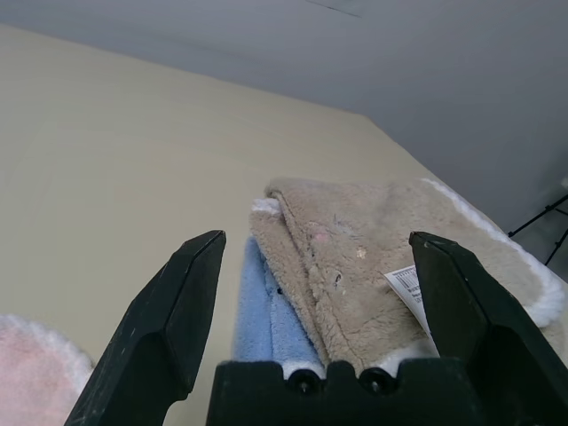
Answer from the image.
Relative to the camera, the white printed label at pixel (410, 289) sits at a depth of 134 millimetres.
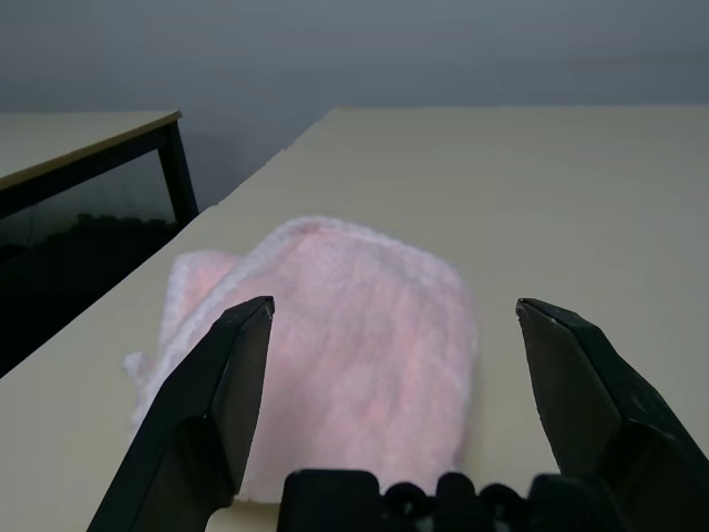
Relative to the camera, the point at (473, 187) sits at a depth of 539 millimetres.
